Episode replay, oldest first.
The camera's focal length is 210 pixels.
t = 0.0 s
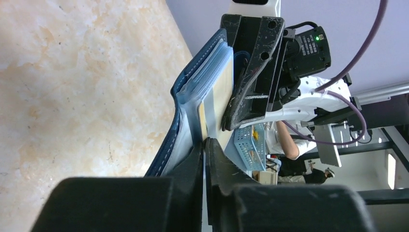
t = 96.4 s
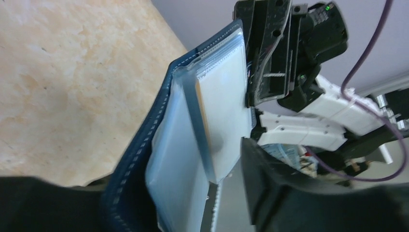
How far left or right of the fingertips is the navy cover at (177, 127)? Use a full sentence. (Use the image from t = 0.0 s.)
For the fingers to line up with the navy cover at (177, 127), the hand should shift 15 mm left.
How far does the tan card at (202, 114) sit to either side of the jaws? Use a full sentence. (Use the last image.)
The left/right gap between the gripper fingers and the tan card at (202, 114) measures 3 mm left.
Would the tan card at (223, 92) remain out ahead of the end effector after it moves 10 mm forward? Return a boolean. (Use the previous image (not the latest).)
true
